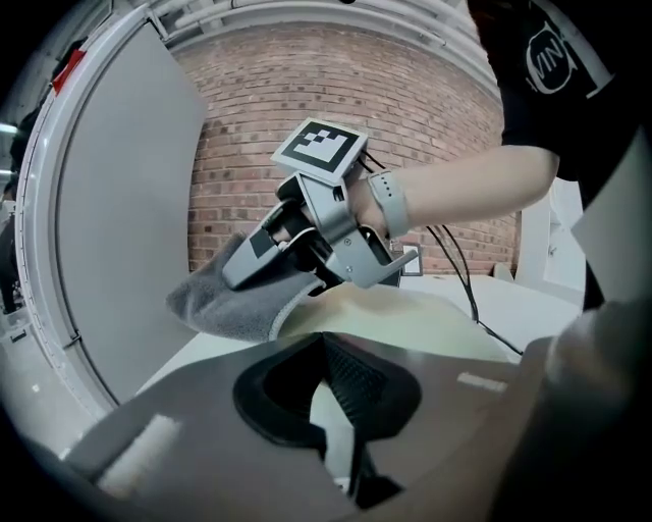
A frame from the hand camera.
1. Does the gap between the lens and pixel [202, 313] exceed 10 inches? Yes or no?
no
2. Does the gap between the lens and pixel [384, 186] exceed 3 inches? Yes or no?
yes
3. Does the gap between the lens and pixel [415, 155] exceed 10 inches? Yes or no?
yes
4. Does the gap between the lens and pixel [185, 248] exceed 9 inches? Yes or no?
yes
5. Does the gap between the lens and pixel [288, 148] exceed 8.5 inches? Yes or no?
no
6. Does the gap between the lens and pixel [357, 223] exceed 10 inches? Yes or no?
no
